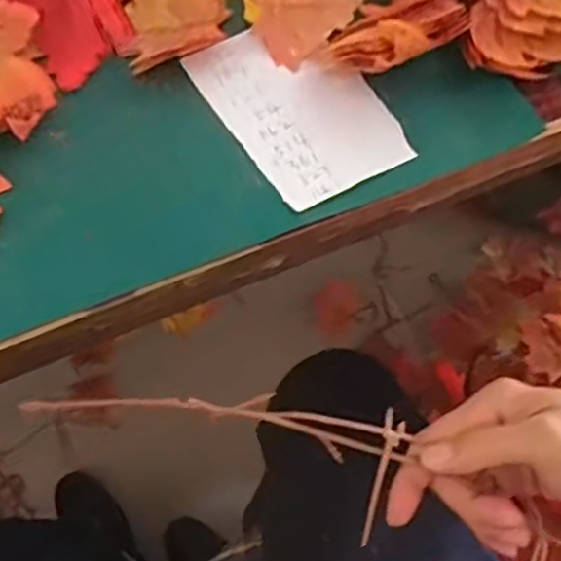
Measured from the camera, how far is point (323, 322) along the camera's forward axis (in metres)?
1.131

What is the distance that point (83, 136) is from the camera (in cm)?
43.1

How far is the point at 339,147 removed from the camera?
44.4 centimetres

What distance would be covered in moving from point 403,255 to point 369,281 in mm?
73

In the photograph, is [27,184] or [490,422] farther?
[27,184]

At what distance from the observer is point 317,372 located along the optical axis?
679 millimetres

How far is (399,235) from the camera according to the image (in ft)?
3.911

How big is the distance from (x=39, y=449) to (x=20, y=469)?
4.1 centimetres

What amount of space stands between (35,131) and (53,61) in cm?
5.6

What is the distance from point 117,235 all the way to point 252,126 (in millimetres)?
112

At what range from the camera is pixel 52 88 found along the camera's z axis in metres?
0.441

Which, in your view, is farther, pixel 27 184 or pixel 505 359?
pixel 505 359

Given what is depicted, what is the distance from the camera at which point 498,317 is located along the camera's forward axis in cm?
111.8

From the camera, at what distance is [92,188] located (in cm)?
41.6

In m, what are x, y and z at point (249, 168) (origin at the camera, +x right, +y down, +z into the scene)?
(-0.020, -0.067, 0.434)

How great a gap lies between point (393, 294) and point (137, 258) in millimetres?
822

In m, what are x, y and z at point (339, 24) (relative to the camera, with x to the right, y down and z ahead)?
(0.036, -0.163, 0.480)

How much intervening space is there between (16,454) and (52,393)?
107mm

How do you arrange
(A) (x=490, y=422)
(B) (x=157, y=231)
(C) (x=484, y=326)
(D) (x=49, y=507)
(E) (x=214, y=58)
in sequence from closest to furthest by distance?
(A) (x=490, y=422), (B) (x=157, y=231), (E) (x=214, y=58), (D) (x=49, y=507), (C) (x=484, y=326)

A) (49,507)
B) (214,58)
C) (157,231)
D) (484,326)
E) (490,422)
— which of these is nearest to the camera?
(490,422)

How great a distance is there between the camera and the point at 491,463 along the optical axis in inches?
13.84

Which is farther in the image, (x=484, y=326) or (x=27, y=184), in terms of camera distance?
(x=484, y=326)

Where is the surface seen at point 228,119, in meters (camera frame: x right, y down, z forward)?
(-0.034, -0.100, 0.451)
